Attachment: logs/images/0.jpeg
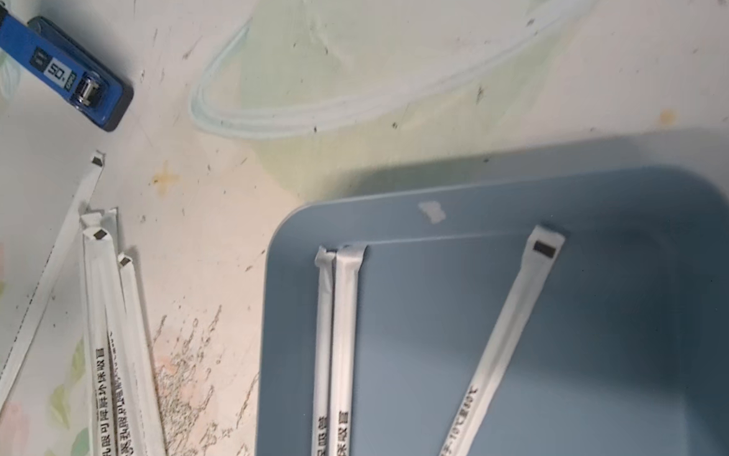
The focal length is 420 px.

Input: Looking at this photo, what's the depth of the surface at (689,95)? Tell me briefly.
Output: Roughly 0.195 meters from the viewpoint.
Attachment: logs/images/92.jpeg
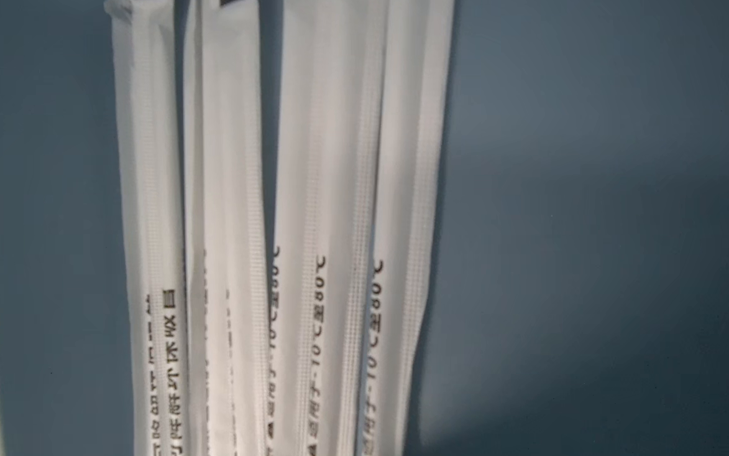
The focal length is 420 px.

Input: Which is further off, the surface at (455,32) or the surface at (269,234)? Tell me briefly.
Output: The more distant is the surface at (269,234).
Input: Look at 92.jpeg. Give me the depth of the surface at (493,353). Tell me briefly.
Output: 0.081 meters or so.
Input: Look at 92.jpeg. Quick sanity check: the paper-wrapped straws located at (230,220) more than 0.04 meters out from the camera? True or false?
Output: true
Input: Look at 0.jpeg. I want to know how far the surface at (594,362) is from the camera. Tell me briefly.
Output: 0.178 meters from the camera.
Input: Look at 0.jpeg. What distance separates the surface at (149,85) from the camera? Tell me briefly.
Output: About 0.329 meters.
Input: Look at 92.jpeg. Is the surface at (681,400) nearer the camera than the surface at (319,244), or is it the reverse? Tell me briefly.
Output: The surface at (681,400).
